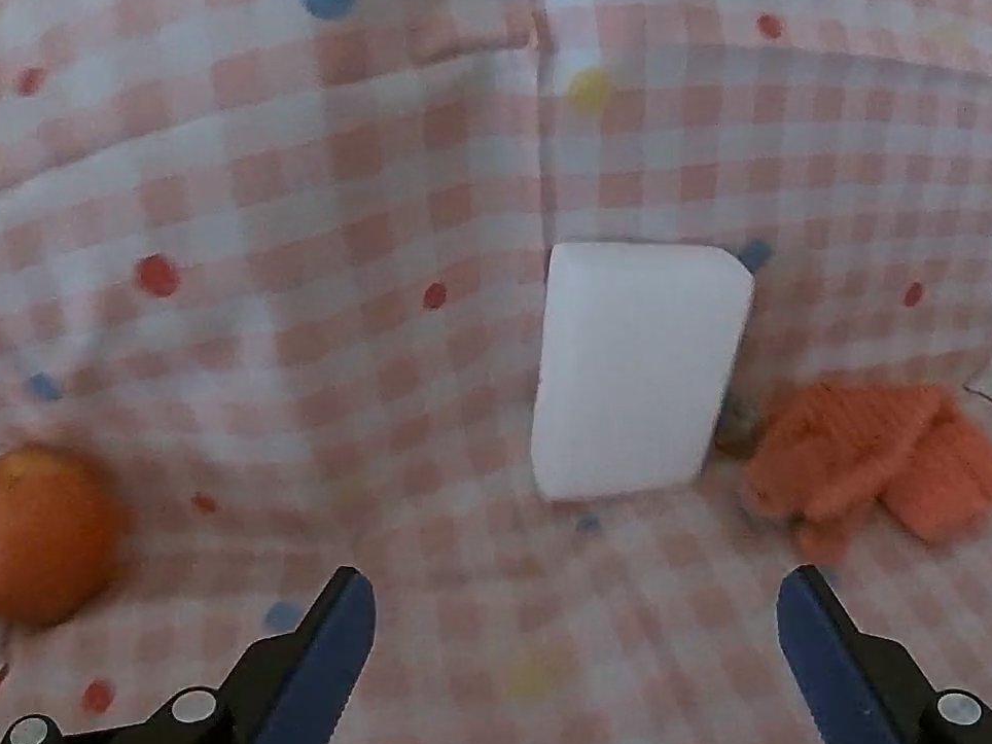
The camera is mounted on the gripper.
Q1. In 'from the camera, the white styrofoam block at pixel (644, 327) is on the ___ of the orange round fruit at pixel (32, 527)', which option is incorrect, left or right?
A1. left

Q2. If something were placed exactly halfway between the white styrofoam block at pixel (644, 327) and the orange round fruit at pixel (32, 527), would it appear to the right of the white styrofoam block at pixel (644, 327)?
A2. no

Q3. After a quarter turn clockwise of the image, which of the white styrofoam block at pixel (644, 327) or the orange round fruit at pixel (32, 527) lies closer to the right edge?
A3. the white styrofoam block

